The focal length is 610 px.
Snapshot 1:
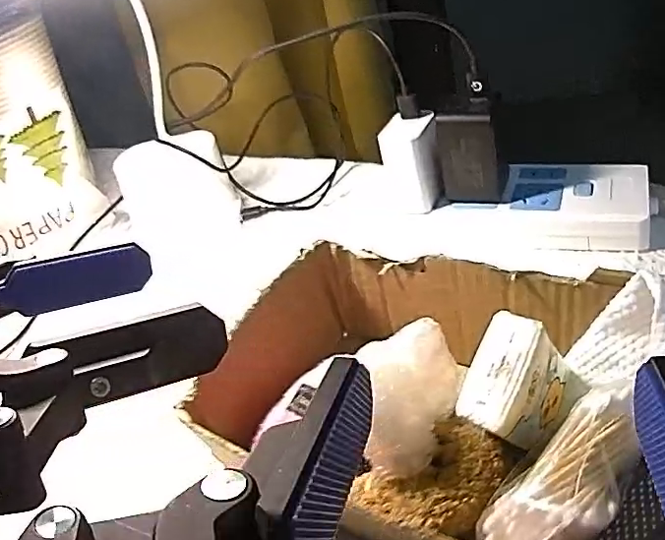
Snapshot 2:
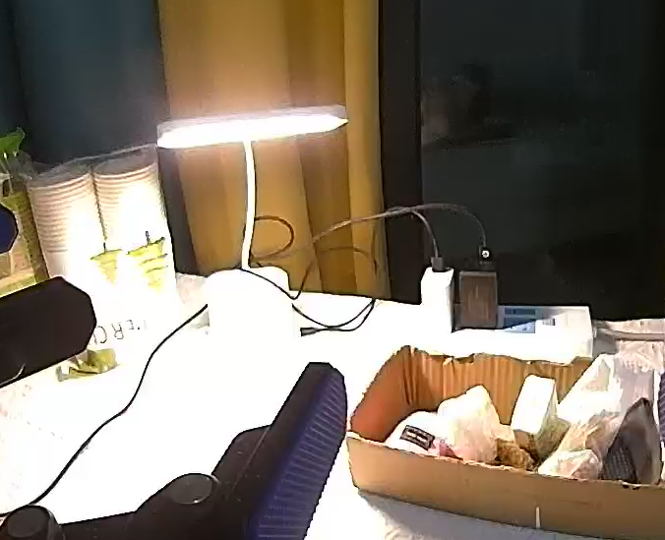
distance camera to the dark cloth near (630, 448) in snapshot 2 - 388 millimetres
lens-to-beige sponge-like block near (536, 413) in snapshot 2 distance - 414 millimetres
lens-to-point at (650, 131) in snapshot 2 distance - 926 millimetres
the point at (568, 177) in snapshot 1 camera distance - 397 millimetres
